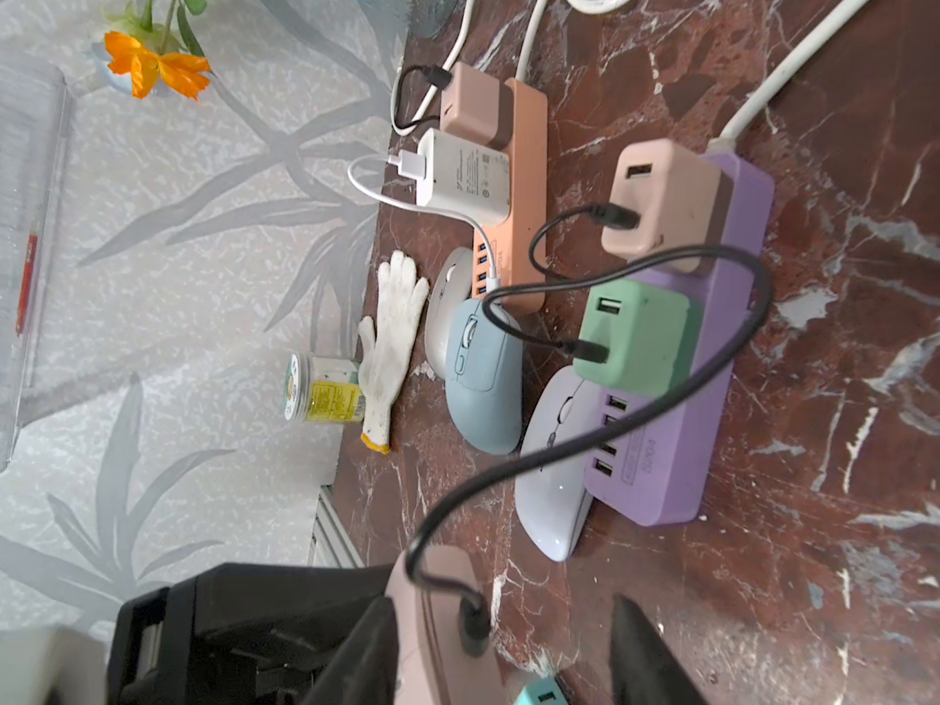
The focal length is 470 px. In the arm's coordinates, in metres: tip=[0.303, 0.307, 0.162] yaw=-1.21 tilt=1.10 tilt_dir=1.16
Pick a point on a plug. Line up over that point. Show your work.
Plug: pixel (476, 628)
Spot straight below the gripper: (822, 544)
Error right in the image ≈ -0.022 m
Error up in the image ≈ -0.009 m
Image right, in the arm's axes = (cos(yaw), sin(yaw)) = (cos(-1.21), sin(-1.21)) = (0.353, -0.936)
Image up, in the arm's axes = (-sin(yaw), cos(yaw)) = (0.936, 0.353)
Move = error right * image right + error up * image up = -0.022 * (0.353, -0.936) + (-0.009) * (0.936, 0.353) = (-0.016, 0.017) m
New position = tip + move = (0.303, 0.307) + (-0.016, 0.017) = (0.287, 0.324) m
Length of the move = sqrt((-0.016)^2 + 0.017^2) = 0.023 m
Already lined up (within 0.02 m)? 0.023 >= 0.02, so no
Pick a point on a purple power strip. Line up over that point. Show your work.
Purple power strip: pixel (675, 449)
Spot straight below the gripper: (822, 544)
Error right in the image ≈ -0.042 m
Error up in the image ≈ 0.034 m
Image right, in the arm's axes = (cos(yaw), sin(yaw)) = (cos(-1.21), sin(-1.21)) = (0.353, -0.936)
Image up, in the arm's axes = (-sin(yaw), cos(yaw)) = (0.936, 0.353)
Move = error right * image right + error up * image up = -0.042 * (0.353, -0.936) + 0.034 * (0.936, 0.353) = (0.017, 0.051) m
New position = tip + move = (0.303, 0.307) + (0.017, 0.051) = (0.320, 0.358) m
Length of the move = sqrt(0.017^2 + 0.051^2) = 0.054 m
Already lined up (within 0.02 m)? 0.054 >= 0.02, so no
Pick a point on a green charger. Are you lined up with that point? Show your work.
Green charger: pixel (633, 345)
Spot straight below the gripper: (822, 544)
Error right in the image ≈ -0.027 m
Error up in the image ≈ 0.069 m
Image right, in the arm's axes = (cos(yaw), sin(yaw)) = (cos(-1.21), sin(-1.21)) = (0.353, -0.936)
Image up, in the arm's axes = (-sin(yaw), cos(yaw)) = (0.936, 0.353)
Move = error right * image right + error up * image up = -0.027 * (0.353, -0.936) + 0.069 * (0.936, 0.353) = (0.055, 0.050) m
New position = tip + move = (0.303, 0.307) + (0.055, 0.050) = (0.358, 0.357) m
Length of the move = sqrt(0.055^2 + 0.050^2) = 0.074 m
Lined up (within 0.02 m)? 0.074 >= 0.02, so no
